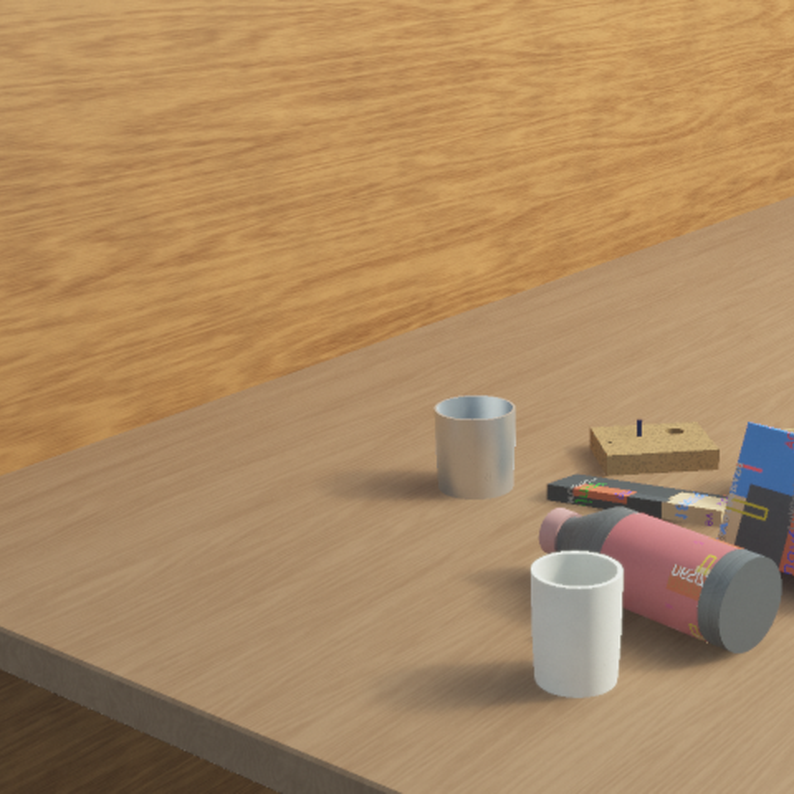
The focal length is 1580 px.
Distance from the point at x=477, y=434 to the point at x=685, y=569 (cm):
25.4 centimeters
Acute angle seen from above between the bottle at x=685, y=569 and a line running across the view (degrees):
49 degrees
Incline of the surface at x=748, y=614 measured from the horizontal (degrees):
90 degrees
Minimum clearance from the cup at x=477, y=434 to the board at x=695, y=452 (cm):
6.9 centimeters
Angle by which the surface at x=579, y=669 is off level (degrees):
87 degrees
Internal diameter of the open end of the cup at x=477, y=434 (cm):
5.4 centimeters
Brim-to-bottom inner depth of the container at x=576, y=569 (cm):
5.9 centimeters
